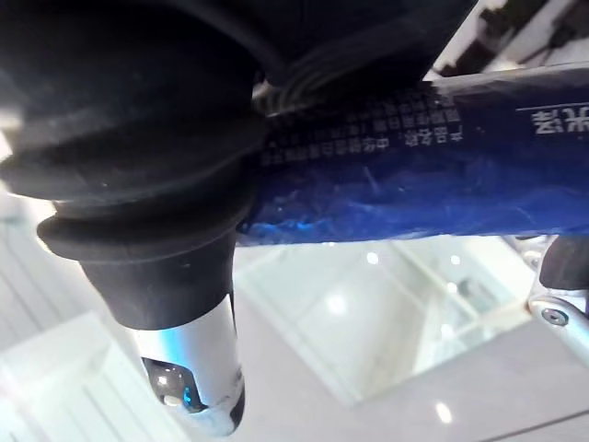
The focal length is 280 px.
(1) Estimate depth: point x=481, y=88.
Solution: In this image, the depth of point x=481, y=88 is roughly 2.7 inches.
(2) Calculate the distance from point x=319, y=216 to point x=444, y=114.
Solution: The vector from point x=319, y=216 to point x=444, y=114 has a length of 1.5 inches.
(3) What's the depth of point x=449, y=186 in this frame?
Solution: Point x=449, y=186 lies at roughly 2.7 inches from the camera.
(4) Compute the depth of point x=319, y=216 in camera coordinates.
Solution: The camera sees point x=319, y=216 at a depth of 2.9 inches.
